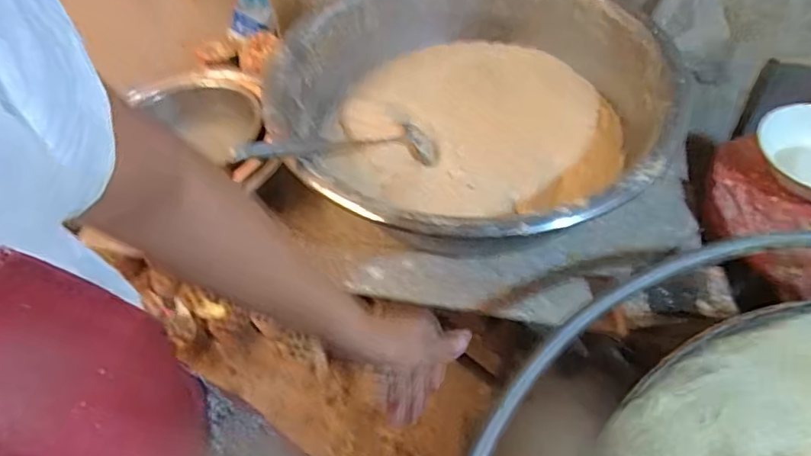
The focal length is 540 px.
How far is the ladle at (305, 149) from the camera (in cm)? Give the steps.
Edge pixels: (232, 149), (438, 150)
Physical size: about 28.1 cm
Size in the image = sqrt((438 - 232)^2 + (150 - 149)^2) = 206 px
Depth = focal length * physical size / size in the image = 540 * 28.1 / 206 = 73.7 cm
